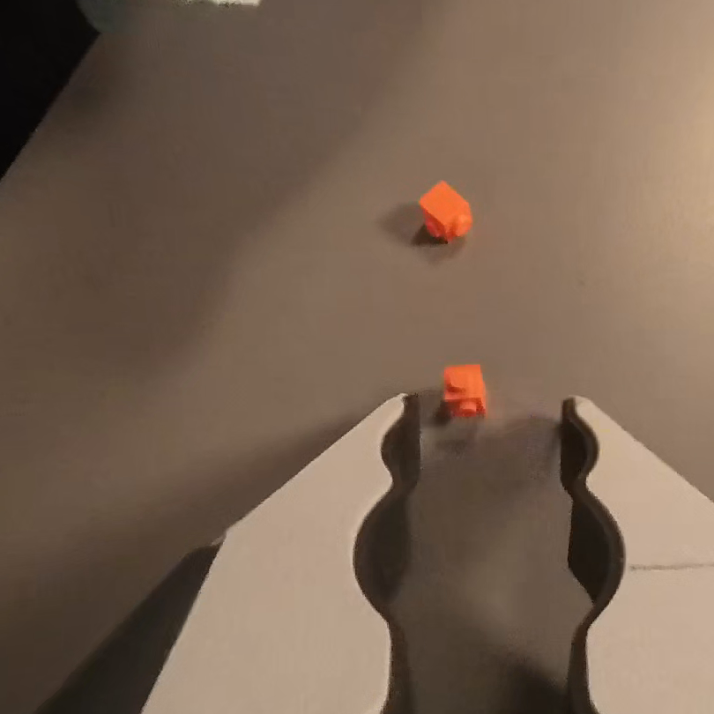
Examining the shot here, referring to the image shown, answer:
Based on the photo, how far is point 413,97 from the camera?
205 millimetres

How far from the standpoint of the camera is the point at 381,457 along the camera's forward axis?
0.374 ft

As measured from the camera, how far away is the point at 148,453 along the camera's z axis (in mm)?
179

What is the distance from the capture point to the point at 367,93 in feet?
0.691

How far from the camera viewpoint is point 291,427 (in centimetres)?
17.1

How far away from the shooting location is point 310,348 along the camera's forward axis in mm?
179

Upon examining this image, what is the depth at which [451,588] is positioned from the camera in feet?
0.466
